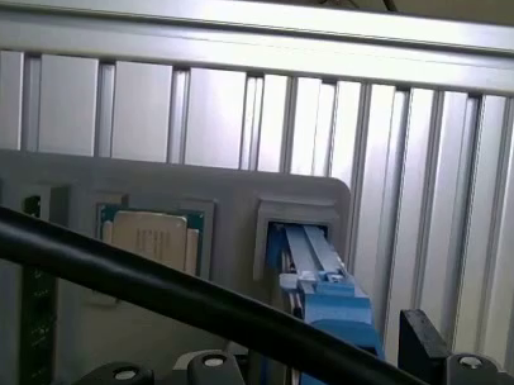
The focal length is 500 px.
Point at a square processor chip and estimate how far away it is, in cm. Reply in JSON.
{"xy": [152, 239], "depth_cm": 24.9}
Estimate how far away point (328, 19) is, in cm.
26.6
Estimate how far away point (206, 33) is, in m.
0.266
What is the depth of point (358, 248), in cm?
27.7
